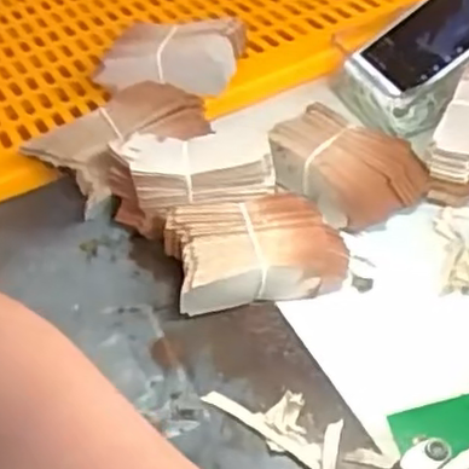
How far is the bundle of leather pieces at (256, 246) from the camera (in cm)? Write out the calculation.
Edges: (181, 266), (343, 239)
Actual size ≈ 11.6 cm
Apparent size = sqrt((343 - 181)^2 + (266 - 239)^2) = 164 px
Focal length ≈ 790 px
Depth = focal length * actual size / apparent size = 790 * 11.6 / 164 = 55.9 cm
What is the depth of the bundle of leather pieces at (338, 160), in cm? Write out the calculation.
Edges: (286, 119), (407, 210)
Actual size ≈ 11.6 cm
Apparent size = sqrt((407 - 286)^2 + (210 - 119)^2) = 151 px
Depth = focal length * actual size / apparent size = 790 * 11.6 / 151 = 60.7 cm
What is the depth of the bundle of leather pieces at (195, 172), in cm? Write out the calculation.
Edges: (128, 180), (270, 150)
Actual size ≈ 10.3 cm
Apparent size = sqrt((270 - 128)^2 + (180 - 150)^2) = 145 px
Depth = focal length * actual size / apparent size = 790 * 10.3 / 145 = 56.1 cm
